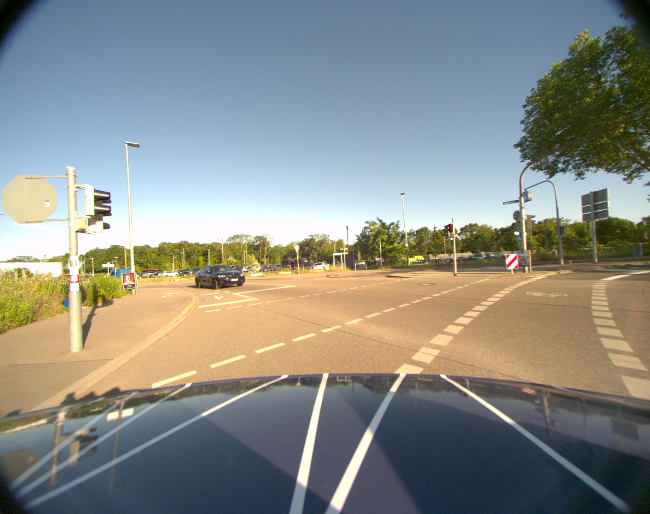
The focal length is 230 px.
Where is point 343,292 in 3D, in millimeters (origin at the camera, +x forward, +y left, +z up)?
(10548, -777, -1523)

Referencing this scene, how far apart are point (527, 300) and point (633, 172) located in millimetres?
29272

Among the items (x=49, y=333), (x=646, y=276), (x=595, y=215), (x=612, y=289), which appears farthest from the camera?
(x=595, y=215)

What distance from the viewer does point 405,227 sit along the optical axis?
26.5 metres

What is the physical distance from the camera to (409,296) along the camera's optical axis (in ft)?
28.3

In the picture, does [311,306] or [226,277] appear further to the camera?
[226,277]

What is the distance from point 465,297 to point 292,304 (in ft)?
20.1

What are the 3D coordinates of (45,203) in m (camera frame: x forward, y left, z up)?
(4.19, 5.16, 1.03)

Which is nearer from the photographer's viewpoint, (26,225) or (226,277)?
(26,225)

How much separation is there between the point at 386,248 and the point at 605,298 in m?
24.2

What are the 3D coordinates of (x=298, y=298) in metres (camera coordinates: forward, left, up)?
(9.94, 1.20, -1.67)

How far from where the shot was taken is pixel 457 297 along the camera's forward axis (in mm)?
7968

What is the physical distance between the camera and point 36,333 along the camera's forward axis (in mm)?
5787

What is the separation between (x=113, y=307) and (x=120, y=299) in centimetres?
255

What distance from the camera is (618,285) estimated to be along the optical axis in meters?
8.34

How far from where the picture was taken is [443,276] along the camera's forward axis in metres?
14.6

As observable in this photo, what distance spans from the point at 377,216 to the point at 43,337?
31.1 m

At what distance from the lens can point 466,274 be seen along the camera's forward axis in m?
15.2

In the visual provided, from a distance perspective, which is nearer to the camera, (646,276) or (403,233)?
(646,276)

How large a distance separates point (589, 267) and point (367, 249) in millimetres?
22117

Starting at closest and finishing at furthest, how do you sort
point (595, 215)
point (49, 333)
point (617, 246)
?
1. point (49, 333)
2. point (595, 215)
3. point (617, 246)

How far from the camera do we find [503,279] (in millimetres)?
11670

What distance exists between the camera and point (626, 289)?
7.62 metres
